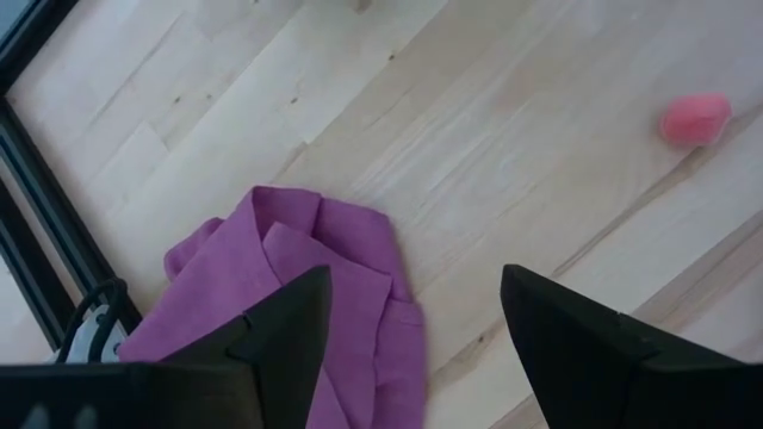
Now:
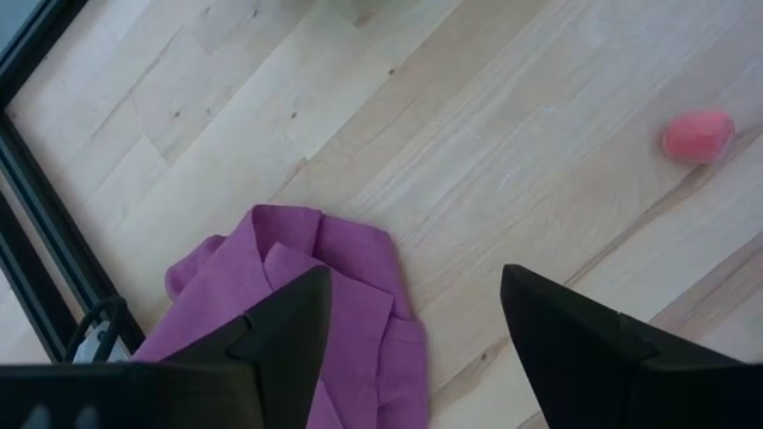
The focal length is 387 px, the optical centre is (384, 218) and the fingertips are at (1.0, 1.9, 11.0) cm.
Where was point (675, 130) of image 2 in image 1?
[673, 112]
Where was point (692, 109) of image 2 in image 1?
[690, 94]
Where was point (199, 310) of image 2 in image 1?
[197, 291]
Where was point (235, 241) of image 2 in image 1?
[234, 222]
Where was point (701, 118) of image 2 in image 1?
[700, 100]
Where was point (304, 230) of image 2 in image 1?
[303, 212]
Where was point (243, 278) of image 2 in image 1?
[242, 257]
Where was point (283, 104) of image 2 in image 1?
[283, 90]
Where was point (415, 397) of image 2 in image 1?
[413, 378]
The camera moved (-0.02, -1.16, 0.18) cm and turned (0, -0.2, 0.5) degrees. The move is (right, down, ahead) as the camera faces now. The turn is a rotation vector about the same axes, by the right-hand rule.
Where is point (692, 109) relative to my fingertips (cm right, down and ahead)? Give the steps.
In image 1: (690, 94)
Lens distortion: small
Without the rotation = (690, 94) rotated by (0, 0.2, -0.5) degrees = (691, 91)
Shift in y = 91 - 109 = -18 px
Pixels from centre = 91 - 218 = -127 px
Depth = (focal length × move down - pixels from centre × move ahead) / shift = (387 × (-1.16) - (-127) × 0.18) / (-18) = (-448.92 - (-22.86)) / (-18) = -426.06 / (-18) = 23.7 cm
Right of the camera ≈ 19.1 cm
Down from the camera ≈ -6.7 cm
From the fingertips = (right, down, depth) - fingertips = (19.1, -6.7, 23.7) - (1.0, 1.9, 11.0) = (18.1, -8.6, 12.7) cm
Is that point where the fingertips would close? no
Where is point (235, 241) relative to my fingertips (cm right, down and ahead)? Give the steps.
In image 1: (234, 222)
Lens distortion: small
Without the rotation = (234, 222) rotated by (0, 0.2, -0.5) degrees = (236, 223)
Shift in y = 223 - 241 = -18 px
Pixels from centre = 223 - 218 = 5 px
Depth = (focal length × move down - pixels from centre × move ahead) / shift = (387 × (-1.16) - 5 × 0.18) / (-18) = (-448.92 - 0.9) / (-18) = -449.82 / (-18) = 25.0 cm
Right of the camera = (x - centre x) × depth / focal length = (235 - 384) × 25.0 / 387 = -9.6 cm
Down from the camera = (y - centre y) × depth / focal length = (241 - 218) × 25.0 / 387 = 1.5 cm
From the fingertips = (right, down, depth) - fingertips = (-9.6, 1.5, 25.0) - (1.0, 1.9, 11.0) = (-10.6, -0.4, 14.0) cm
Is that point where the fingertips would close? no
